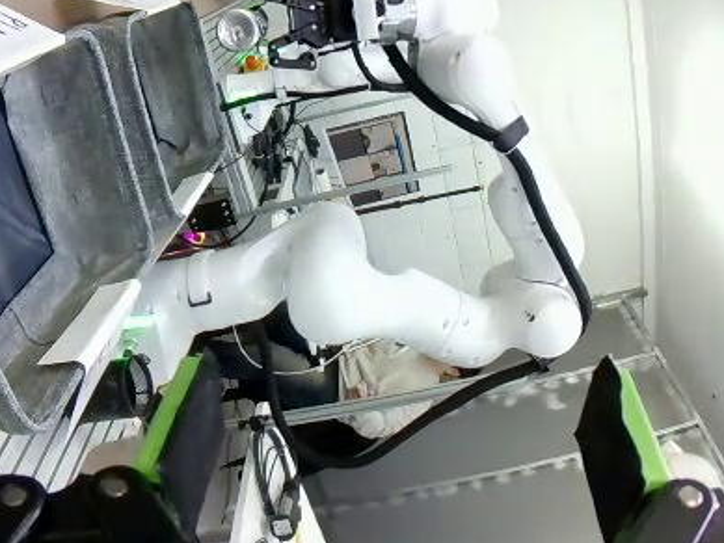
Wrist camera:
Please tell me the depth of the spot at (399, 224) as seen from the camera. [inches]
147.5
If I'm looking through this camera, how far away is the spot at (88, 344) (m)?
0.481
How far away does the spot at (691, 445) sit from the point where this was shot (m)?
3.105
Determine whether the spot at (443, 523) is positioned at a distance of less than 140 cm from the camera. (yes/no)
no
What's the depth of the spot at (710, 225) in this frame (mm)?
2950
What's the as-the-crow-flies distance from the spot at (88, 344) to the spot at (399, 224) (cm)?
330.7
